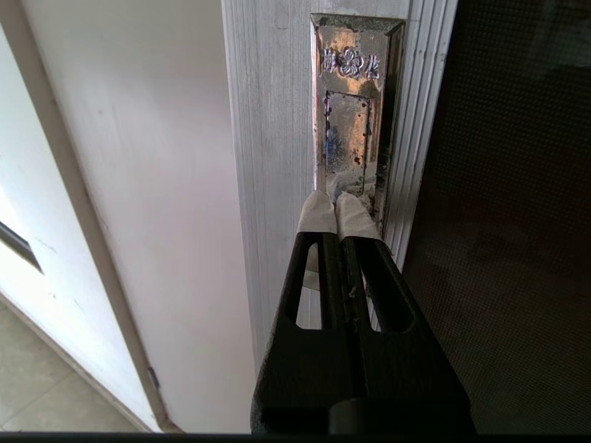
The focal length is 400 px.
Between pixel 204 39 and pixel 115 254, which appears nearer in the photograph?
pixel 204 39

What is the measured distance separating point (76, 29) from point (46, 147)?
28.0 centimetres

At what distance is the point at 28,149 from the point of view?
0.779 meters

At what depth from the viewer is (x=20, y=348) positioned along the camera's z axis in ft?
5.842

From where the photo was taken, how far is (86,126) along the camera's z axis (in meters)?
0.644

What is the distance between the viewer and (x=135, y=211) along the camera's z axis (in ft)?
2.254

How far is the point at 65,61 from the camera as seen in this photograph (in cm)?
58.2

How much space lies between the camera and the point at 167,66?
454 mm

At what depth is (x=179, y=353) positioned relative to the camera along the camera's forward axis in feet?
3.024

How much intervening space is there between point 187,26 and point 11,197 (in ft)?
2.854

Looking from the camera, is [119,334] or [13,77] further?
[119,334]

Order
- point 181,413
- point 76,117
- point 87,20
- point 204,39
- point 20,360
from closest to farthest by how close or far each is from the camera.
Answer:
point 204,39, point 87,20, point 76,117, point 181,413, point 20,360

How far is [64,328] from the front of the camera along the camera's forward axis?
1435 mm

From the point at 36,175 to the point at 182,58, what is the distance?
563 mm

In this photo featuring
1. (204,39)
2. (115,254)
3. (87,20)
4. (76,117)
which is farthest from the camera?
(115,254)

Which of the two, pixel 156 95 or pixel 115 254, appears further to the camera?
pixel 115 254

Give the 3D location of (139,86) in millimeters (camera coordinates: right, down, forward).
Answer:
(-196, -170, 505)

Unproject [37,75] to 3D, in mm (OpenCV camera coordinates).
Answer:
(-420, -237, 654)

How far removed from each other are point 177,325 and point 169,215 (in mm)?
314

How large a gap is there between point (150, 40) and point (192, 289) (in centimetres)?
41.3

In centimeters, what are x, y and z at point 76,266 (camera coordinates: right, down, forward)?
(-52.4, 10.7, 96.0)

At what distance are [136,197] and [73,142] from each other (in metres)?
0.167

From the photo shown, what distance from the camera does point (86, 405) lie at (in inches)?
61.36
